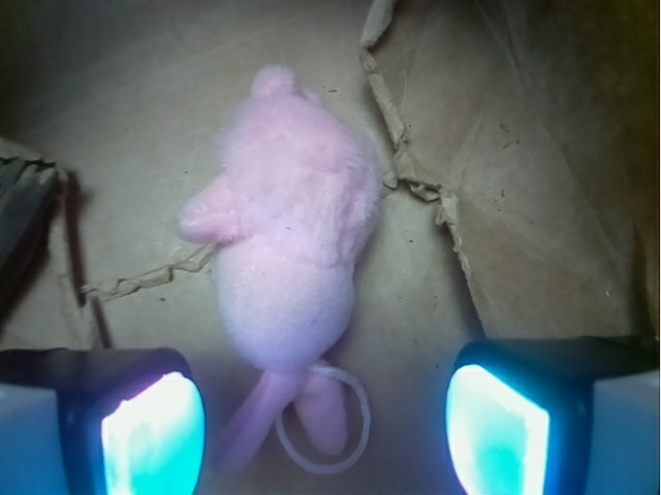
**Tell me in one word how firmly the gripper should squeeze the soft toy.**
Gently

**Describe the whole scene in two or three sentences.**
A fuzzy pink and white plush toy with a thin white loop of cord lies on a brown, cardboard-like surface. The surface has torn, ragged edges running across it. Two gripper fingers with glowing blue-green faces reach in from the bottom corners.

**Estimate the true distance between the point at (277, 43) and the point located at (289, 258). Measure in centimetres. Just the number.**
7.7

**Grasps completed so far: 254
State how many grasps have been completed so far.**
254 grasps

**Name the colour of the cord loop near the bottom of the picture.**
White

